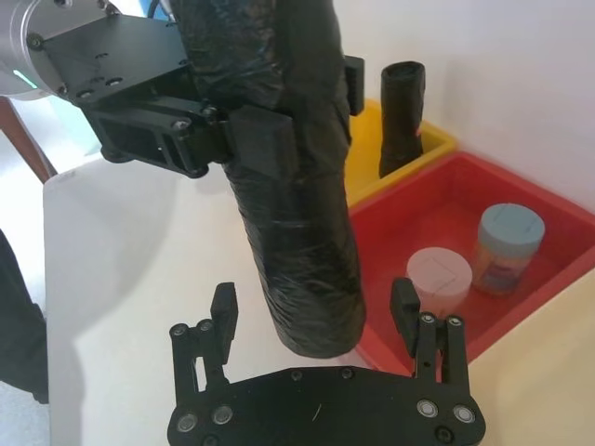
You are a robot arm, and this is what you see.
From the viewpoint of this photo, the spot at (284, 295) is 15cm away.
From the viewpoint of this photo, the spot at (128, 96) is 14cm away.
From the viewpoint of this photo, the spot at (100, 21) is 18cm away.
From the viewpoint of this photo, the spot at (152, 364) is 36cm away.
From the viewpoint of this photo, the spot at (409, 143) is 42cm away.
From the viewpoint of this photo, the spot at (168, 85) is 14cm away.
